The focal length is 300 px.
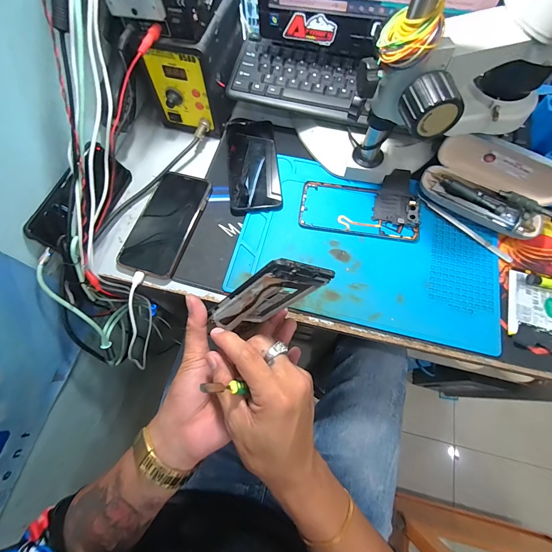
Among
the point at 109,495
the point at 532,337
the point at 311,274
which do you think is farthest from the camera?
the point at 532,337

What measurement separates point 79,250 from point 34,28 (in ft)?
0.781

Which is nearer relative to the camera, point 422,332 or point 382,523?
point 422,332

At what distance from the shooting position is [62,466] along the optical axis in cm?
50.8

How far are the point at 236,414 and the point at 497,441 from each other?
1192 millimetres

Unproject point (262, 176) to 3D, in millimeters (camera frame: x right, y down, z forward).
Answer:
(-19, -146, 431)

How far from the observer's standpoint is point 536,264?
0.392 meters

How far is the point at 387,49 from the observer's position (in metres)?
0.280

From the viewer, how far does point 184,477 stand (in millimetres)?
275

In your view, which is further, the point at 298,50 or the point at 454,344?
the point at 298,50

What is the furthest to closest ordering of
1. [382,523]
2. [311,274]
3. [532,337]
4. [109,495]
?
[382,523] > [532,337] > [109,495] > [311,274]

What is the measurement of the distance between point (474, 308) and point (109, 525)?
45.1 cm

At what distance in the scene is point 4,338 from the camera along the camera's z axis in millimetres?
357

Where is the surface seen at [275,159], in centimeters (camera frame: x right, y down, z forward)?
(-0.1, -17.9, 45.1)

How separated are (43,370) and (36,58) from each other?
387mm

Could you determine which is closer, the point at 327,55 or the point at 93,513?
the point at 93,513

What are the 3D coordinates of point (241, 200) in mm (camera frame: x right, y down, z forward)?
(-49, -109, 425)

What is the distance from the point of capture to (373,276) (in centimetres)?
39.2

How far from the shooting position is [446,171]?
0.424 meters

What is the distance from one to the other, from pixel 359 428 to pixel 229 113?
1.798ft

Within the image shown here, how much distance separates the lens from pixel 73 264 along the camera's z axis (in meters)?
0.373

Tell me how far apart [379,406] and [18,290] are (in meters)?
0.522

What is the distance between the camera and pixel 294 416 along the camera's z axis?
0.237 m
